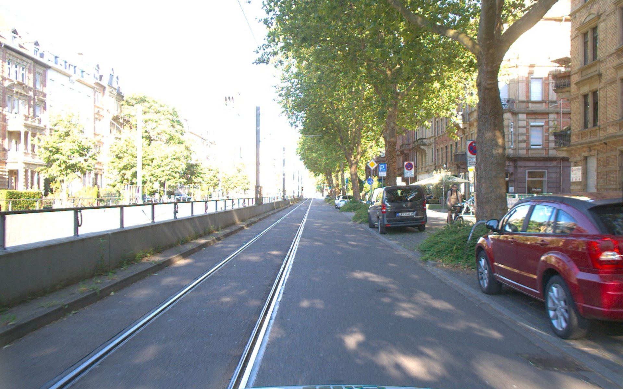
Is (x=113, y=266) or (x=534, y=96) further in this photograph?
(x=534, y=96)

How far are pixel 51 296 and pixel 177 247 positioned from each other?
6665mm

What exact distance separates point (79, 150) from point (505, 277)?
4258 cm

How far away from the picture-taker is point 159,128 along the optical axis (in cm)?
7893

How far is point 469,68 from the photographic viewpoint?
14259 millimetres

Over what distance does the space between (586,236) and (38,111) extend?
62.7m

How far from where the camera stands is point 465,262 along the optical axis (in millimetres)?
11396

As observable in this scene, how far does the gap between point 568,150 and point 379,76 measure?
52.2 feet

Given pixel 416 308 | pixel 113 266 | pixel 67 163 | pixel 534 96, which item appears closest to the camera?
pixel 416 308

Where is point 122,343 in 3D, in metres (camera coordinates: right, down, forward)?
(-2.26, 1.69, 6.11)

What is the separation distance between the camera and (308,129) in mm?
46903

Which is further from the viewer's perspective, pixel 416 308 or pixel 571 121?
pixel 571 121

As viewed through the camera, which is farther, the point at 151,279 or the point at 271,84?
the point at 271,84

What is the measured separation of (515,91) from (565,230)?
44.2m

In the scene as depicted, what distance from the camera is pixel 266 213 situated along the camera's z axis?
3916 cm

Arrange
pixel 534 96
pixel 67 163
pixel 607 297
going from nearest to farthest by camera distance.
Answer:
1. pixel 607 297
2. pixel 67 163
3. pixel 534 96

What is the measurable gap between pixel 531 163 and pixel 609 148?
18466mm

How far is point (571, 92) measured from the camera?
32.8m

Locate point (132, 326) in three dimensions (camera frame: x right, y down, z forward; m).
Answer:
(-2.43, 1.70, 6.89)

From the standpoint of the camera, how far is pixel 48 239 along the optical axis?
22.6m

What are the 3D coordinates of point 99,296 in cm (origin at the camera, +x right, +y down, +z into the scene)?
(-338, 155, 814)

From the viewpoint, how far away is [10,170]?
51087 mm

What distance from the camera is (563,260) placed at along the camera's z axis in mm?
5970
